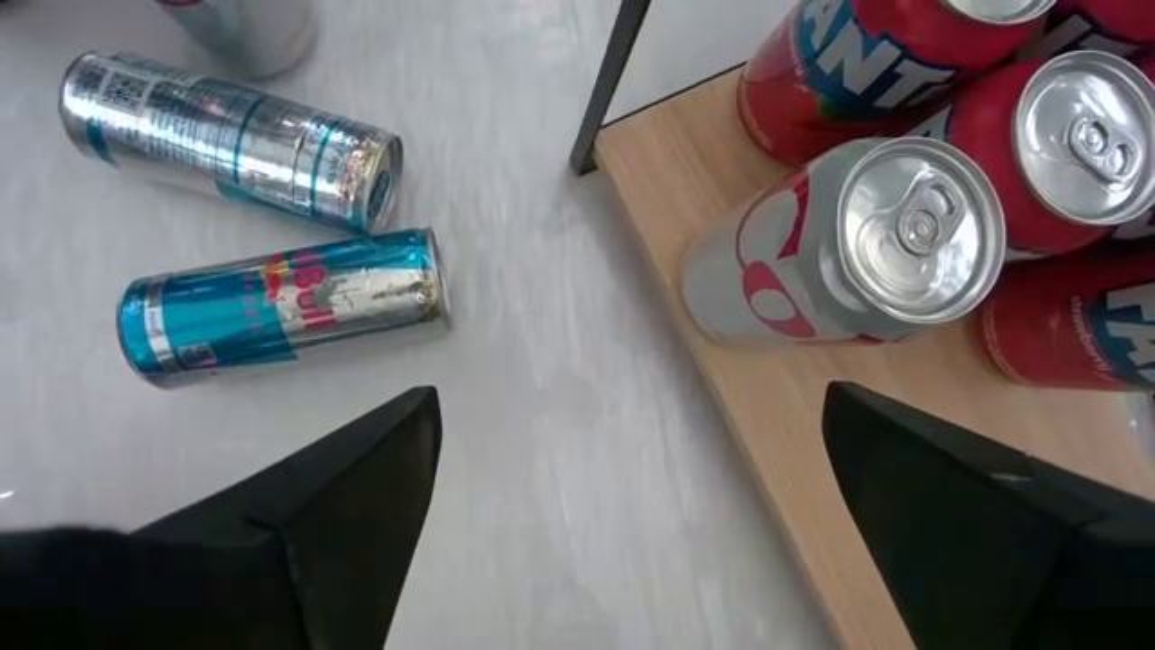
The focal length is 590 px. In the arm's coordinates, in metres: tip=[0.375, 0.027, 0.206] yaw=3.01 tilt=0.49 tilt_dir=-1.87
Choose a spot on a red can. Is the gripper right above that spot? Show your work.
Red can: pixel (859, 56)
Going straight down, the gripper lands at: (559, 405)
Error right in the image ≈ 0.094 m
Error up in the image ≈ 0.121 m
Image right, in the arm's axes = (cos(yaw), sin(yaw)) = (cos(3.01), sin(3.01)) = (-0.991, 0.131)
Image up, in the arm's axes = (-sin(yaw), cos(yaw)) = (-0.131, -0.991)
Move = error right × image right + error up × image up = 0.094 × (-0.991, 0.131) + 0.121 × (-0.131, -0.991) = (-0.109, -0.108) m
Target = tip + move = (0.375, 0.027) + (-0.109, -0.108) = (0.266, -0.081) m
Length of the move = √((-0.109)² + (-0.108)²) = 0.153 m
Lined up (within 0.02 m)? 0.153 ≥ 0.02, so no
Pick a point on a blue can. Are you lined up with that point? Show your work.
Blue can: pixel (210, 318)
Going straight down, the gripper lands at: (559, 405)
Error right in the image ≈ -0.153 m
Error up in the image ≈ 0.037 m
Image right, in the arm's axes = (cos(yaw), sin(yaw)) = (cos(3.01), sin(3.01)) = (-0.991, 0.131)
Image up, in the arm's axes = (-sin(yaw), cos(yaw)) = (-0.131, -0.991)
Move = error right × image right + error up × image up = -0.153 × (-0.991, 0.131) + 0.037 × (-0.131, -0.991) = (0.147, -0.057) m
Target = tip + move = (0.375, 0.027) + (0.147, -0.057) = (0.522, -0.030) m
Length of the move = √(0.147² + (-0.057)²) = 0.158 m
Lined up (within 0.02 m)? 0.158 ≥ 0.02, so no
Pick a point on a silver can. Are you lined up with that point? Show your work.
Silver can: pixel (174, 125)
Going straight down, the gripper lands at: (559, 405)
Error right in the image ≈ -0.172 m
Error up in the image ≈ 0.120 m
Image right, in the arm's axes = (cos(yaw), sin(yaw)) = (cos(3.01), sin(3.01)) = (-0.991, 0.131)
Image up, in the arm's axes = (-sin(yaw), cos(yaw)) = (-0.131, -0.991)
Move = error right × image right + error up × image up = -0.172 × (-0.991, 0.131) + 0.120 × (-0.131, -0.991) = (0.155, -0.141) m
Target = tip + move = (0.375, 0.027) + (0.155, -0.141) = (0.530, -0.114) m
Length of the move = √(0.155² + (-0.141)²) = 0.210 m
Lined up (within 0.02 m)? 0.210 ≥ 0.02, so no
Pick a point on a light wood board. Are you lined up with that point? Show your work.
Light wood board: pixel (679, 159)
Going straight down, the gripper lands at: (559, 405)
Error right in the image ≈ 0.055 m
Error up in the image ≈ 0.120 m
Image right, in the arm's axes = (cos(yaw), sin(yaw)) = (cos(3.01), sin(3.01)) = (-0.991, 0.131)
Image up, in the arm's axes = (-sin(yaw), cos(yaw)) = (-0.131, -0.991)
Move = error right × image right + error up × image up = 0.055 × (-0.991, 0.131) + 0.120 × (-0.131, -0.991) = (-0.070, -0.112) m
Target = tip + move = (0.375, 0.027) + (-0.070, -0.112) = (0.305, -0.085) m
Length of the move = √((-0.070)² + (-0.112)²) = 0.132 m
Lined up (within 0.02 m)? 0.132 ≥ 0.02, so no
